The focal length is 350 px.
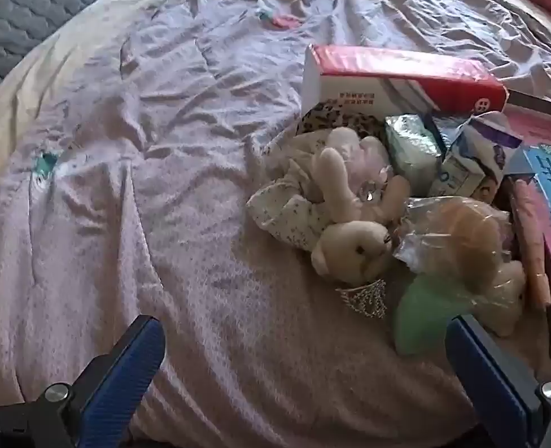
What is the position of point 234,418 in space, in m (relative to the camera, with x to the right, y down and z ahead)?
(-0.027, 0.114, 0.181)

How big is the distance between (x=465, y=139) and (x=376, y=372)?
154 mm

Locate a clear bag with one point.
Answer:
(467, 242)

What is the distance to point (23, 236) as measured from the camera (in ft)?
0.77

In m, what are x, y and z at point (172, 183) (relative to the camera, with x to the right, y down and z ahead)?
(-0.082, -0.031, 0.267)

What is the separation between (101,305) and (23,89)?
0.35 meters

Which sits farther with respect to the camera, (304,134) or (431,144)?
(304,134)

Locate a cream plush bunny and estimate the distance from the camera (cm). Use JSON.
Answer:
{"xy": [353, 245], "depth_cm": 19.4}

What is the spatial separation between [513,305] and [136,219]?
273 mm

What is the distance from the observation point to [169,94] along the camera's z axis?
1.132 feet

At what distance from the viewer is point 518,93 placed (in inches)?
12.98

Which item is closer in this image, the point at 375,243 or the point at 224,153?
the point at 375,243

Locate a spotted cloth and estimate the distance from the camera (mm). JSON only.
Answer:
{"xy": [288, 211], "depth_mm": 225}

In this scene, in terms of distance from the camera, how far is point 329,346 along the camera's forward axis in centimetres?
19.9

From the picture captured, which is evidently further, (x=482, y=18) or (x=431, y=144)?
(x=482, y=18)

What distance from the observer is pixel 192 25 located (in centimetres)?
44.5

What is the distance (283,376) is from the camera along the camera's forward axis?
0.625ft

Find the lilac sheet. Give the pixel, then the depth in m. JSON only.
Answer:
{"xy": [141, 162], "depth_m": 0.286}

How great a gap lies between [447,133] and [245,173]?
16.4 cm

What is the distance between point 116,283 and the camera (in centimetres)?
21.9

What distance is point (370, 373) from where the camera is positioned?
7.48 inches

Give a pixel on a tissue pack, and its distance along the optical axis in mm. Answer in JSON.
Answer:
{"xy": [410, 148], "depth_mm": 211}
